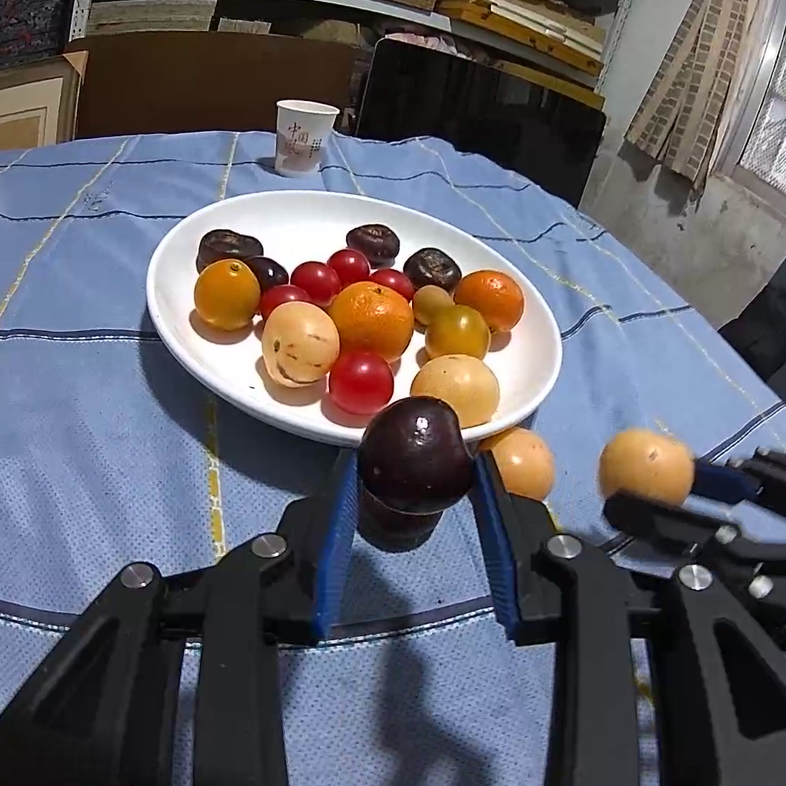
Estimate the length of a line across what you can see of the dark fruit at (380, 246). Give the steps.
Real size ~ 3.7 cm
Edges: (357, 227), (395, 258)
Apparent size = sqrt((395 - 357)**2 + (258 - 227)**2) = 49 px
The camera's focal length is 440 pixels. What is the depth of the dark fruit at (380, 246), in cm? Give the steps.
Distance = focal length * real size / apparent size = 440 * 3.7 / 49 = 33.2 cm
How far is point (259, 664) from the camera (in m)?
0.05
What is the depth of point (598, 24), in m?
1.41
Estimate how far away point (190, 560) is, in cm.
13.8
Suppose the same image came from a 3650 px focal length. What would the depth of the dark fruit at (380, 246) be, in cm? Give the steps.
Distance = focal length * real size / apparent size = 3650 * 3.7 / 49 = 275.6 cm
